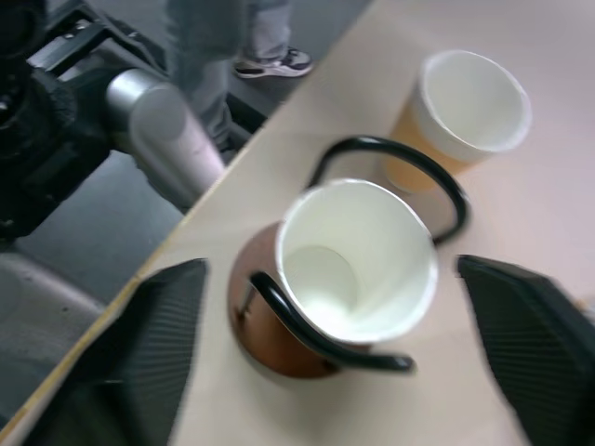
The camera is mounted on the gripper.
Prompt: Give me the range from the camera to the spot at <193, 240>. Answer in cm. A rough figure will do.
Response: It's roughly 24 cm from the lens.

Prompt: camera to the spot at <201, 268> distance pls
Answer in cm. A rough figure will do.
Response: Its depth is about 10 cm.

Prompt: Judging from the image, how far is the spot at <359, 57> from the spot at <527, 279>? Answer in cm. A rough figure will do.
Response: Estimated: 30 cm.

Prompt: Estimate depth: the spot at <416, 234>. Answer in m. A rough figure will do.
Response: 0.17 m, roughly.

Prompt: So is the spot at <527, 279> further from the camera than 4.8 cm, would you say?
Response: yes

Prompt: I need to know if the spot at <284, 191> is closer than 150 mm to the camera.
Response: no

